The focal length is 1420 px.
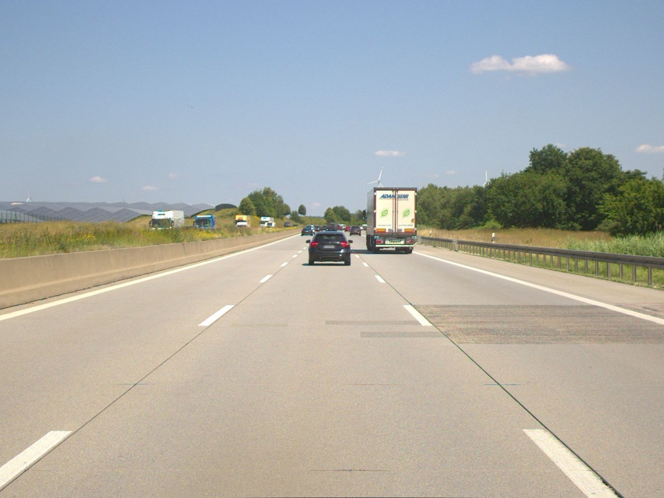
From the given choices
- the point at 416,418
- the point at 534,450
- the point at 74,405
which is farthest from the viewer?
the point at 74,405

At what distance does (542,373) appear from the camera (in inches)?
594

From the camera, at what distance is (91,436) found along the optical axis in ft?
34.0

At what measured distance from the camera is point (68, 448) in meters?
9.93

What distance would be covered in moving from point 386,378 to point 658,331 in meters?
7.98

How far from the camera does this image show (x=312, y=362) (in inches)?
637

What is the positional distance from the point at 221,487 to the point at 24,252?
2176cm

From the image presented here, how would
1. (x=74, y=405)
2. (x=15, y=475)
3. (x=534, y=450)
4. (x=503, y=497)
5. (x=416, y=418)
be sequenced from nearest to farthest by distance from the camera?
1. (x=503, y=497)
2. (x=15, y=475)
3. (x=534, y=450)
4. (x=416, y=418)
5. (x=74, y=405)

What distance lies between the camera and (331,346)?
60.2 ft

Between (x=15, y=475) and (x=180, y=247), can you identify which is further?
(x=180, y=247)

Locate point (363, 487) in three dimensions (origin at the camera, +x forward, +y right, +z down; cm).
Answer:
(841, 18, 140)

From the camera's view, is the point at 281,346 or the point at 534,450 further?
the point at 281,346

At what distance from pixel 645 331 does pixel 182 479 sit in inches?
543

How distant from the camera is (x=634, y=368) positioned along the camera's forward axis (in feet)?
51.2

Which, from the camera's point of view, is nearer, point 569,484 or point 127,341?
point 569,484

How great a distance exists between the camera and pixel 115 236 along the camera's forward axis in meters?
44.0

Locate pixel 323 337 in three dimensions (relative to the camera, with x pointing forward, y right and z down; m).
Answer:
(19.86, -0.11, 1.23)

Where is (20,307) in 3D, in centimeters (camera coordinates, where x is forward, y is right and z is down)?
(2642, -578, 108)

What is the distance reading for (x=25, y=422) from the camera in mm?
11106

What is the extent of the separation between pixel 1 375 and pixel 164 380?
1748 millimetres

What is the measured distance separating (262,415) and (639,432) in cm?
303

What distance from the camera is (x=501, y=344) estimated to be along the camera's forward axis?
740 inches

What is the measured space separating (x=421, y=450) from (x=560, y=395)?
350 centimetres
